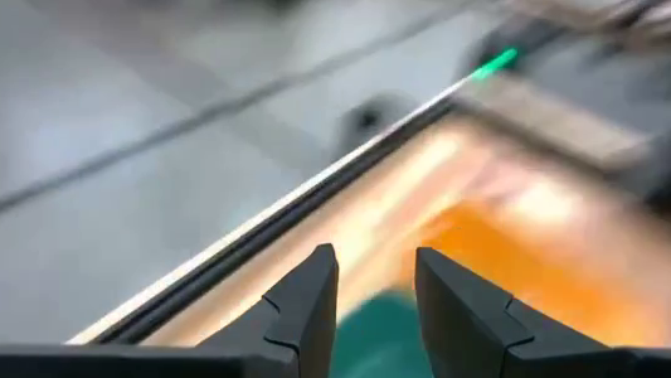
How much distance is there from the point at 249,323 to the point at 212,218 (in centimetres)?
164.2

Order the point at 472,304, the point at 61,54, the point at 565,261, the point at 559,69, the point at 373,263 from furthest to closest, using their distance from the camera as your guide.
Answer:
the point at 61,54 → the point at 559,69 → the point at 373,263 → the point at 565,261 → the point at 472,304

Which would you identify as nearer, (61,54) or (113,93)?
(113,93)

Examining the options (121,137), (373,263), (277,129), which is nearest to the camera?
(373,263)

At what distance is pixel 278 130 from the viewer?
2.163 m

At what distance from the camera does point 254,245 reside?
1.463 feet

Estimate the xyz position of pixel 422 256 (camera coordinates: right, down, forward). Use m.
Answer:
(0.021, 0.016, 0.096)

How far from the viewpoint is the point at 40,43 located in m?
2.500

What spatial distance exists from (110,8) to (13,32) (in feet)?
2.454

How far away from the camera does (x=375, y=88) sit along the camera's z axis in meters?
2.661

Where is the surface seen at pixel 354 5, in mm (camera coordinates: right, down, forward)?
(176, -1699, 3805)

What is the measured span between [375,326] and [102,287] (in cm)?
129.0

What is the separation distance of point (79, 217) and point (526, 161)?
157.9 cm

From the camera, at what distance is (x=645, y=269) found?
0.506 meters

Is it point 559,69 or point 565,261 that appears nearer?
point 565,261

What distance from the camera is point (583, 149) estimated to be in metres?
0.683

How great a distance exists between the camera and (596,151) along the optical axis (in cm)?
68.1

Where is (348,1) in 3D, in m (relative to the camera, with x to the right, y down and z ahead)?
(0.120, -1.765, 3.874)

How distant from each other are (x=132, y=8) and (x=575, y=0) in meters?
3.010

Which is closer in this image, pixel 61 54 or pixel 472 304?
pixel 472 304

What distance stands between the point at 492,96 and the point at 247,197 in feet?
3.932

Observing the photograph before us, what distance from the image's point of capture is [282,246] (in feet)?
1.519

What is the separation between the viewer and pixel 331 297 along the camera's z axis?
8.5cm
